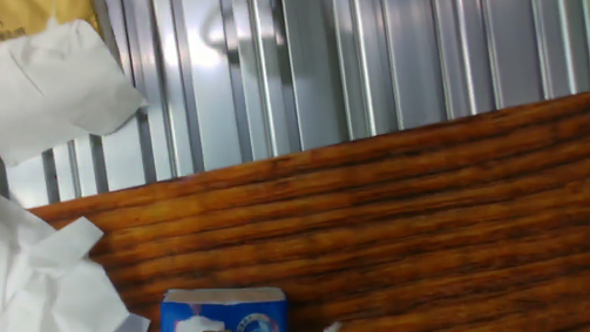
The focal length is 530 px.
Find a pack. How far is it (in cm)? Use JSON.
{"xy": [225, 307], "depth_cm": 37.7}
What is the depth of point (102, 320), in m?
0.393
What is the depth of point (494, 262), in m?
0.420
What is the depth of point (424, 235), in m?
0.421
